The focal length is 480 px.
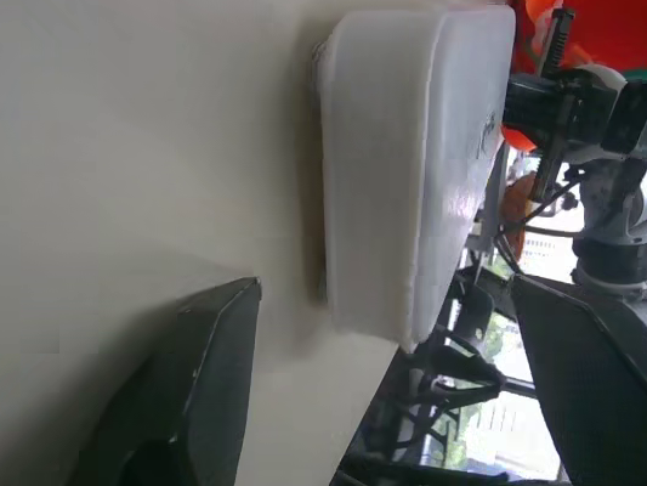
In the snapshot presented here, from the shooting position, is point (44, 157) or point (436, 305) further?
point (436, 305)

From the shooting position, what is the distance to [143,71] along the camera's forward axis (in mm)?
73

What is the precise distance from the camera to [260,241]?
0.110 m

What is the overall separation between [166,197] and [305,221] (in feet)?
0.170

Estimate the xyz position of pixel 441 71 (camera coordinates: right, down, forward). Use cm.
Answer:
(2.3, -3.4, 9.4)

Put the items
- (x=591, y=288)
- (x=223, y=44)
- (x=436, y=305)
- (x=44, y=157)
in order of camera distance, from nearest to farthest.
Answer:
(x=44, y=157) → (x=223, y=44) → (x=436, y=305) → (x=591, y=288)

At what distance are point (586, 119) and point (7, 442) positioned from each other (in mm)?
332

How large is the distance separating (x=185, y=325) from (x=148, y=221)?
1.8 cm

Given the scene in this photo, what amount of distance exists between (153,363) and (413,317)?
0.074 meters

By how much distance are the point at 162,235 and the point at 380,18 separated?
0.062m

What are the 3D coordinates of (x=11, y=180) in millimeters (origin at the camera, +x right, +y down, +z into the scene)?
(-39, -8, 60)

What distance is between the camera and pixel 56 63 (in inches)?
2.43

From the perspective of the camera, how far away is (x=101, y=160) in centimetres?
7.0

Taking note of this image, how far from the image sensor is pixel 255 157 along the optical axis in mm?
101

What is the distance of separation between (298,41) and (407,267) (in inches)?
2.24

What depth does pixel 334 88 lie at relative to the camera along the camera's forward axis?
0.103 metres

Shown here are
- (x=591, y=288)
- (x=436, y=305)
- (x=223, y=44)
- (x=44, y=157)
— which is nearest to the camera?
(x=44, y=157)

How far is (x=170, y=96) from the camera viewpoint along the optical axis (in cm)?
7.9

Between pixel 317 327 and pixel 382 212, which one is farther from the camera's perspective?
pixel 317 327

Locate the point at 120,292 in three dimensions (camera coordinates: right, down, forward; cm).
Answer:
(-3.2, 0.8, 7.6)

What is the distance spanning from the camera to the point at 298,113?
0.110 meters

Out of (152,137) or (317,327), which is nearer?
(152,137)

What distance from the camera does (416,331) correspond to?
127mm
